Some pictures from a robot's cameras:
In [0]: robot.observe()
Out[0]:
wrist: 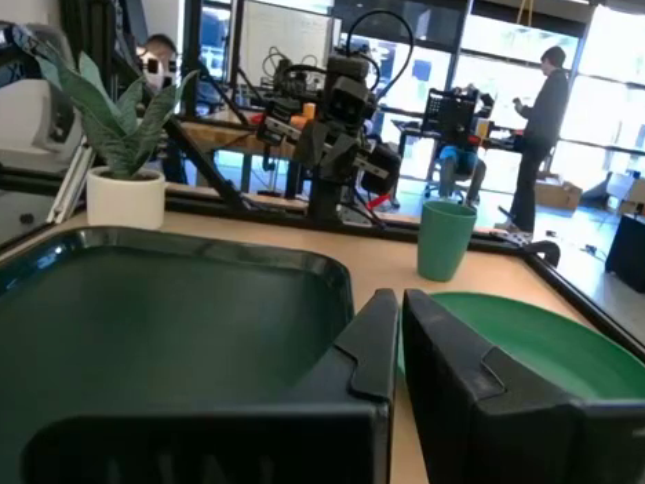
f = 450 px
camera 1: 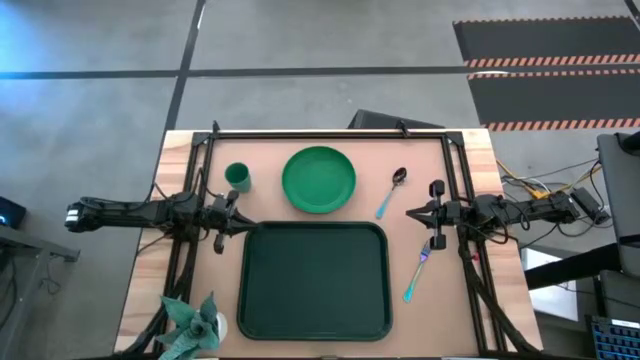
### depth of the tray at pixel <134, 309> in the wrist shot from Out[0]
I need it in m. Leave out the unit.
0.47

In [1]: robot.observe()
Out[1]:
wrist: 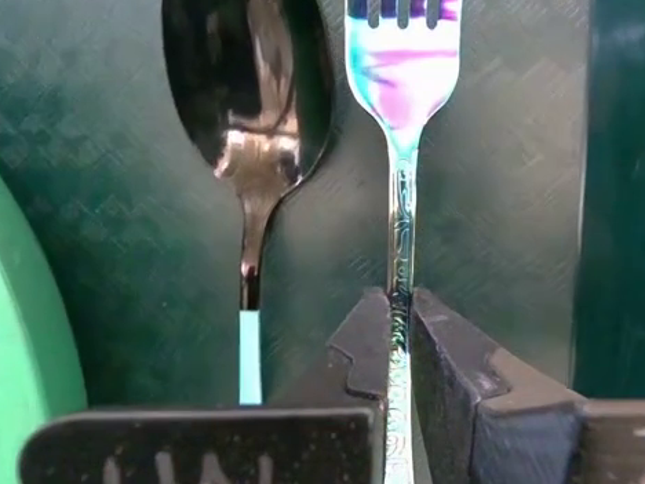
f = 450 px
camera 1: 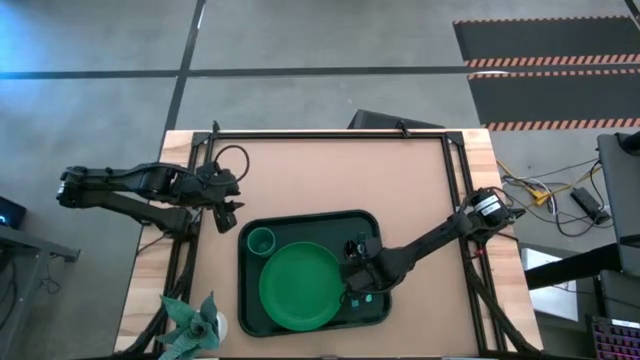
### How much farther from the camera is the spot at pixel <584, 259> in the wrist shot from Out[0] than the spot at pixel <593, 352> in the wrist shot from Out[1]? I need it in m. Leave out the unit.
3.54

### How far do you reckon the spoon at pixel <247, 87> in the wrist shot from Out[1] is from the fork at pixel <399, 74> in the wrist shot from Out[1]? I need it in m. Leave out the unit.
0.04

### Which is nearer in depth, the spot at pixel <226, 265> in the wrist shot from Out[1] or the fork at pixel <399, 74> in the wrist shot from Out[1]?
fork at pixel <399, 74> in the wrist shot from Out[1]

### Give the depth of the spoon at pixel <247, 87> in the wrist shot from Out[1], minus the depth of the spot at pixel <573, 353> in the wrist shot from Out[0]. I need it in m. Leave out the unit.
-0.33

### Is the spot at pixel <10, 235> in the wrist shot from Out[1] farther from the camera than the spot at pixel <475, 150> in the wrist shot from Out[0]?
No

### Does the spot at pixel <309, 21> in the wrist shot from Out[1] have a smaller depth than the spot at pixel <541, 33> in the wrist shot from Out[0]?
Yes

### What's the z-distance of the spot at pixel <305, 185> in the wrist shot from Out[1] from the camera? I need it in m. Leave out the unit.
0.12

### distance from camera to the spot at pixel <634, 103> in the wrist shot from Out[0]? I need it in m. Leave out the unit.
4.63

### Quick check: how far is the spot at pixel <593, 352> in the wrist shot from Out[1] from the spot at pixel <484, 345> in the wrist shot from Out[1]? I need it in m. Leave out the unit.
0.06

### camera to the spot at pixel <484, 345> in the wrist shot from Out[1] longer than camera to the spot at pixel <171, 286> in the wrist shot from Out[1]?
No

